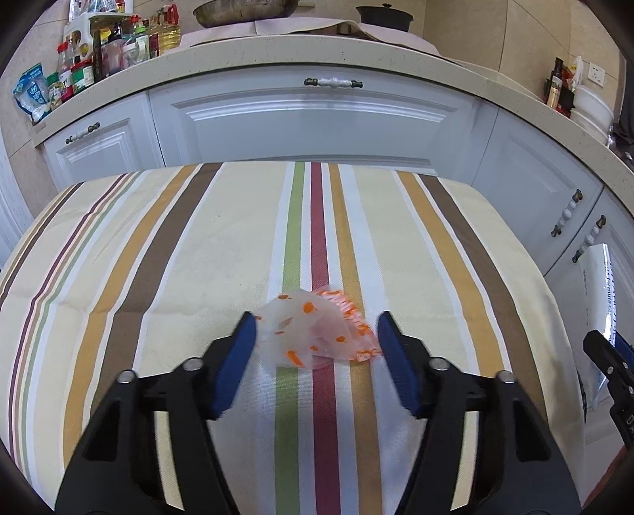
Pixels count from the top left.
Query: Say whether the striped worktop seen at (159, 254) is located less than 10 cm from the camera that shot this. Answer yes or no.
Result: no
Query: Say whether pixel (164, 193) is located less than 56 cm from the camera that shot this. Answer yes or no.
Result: yes
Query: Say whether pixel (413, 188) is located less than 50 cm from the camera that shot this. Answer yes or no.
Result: yes
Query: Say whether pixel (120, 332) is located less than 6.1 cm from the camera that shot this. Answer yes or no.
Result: no
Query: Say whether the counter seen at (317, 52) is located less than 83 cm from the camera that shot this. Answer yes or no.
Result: yes
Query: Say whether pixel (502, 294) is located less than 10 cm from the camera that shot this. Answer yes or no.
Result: no
